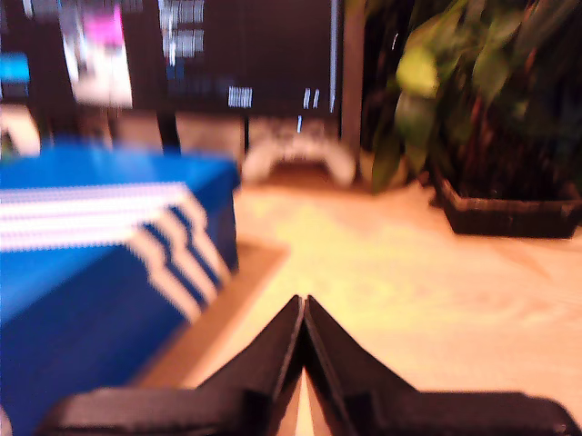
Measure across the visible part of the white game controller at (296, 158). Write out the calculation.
True size ≈ 15.2 cm
Endpoints: (246, 157), (355, 161)
Size in pixels = sqrt((355 - 246)^2 + (161 - 157)^2) = 109 px
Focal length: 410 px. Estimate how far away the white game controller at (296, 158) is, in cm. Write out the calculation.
Distance = focal length * true size / size in pixels = 410 * 15.2 / 109 = 57.2 cm
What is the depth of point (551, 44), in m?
0.348
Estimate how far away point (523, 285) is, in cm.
36.0
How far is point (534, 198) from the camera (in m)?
0.474
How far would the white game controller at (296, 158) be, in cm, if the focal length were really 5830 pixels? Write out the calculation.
Distance = focal length * true size / size in pixels = 5830 * 15.2 / 109 = 813.0 cm
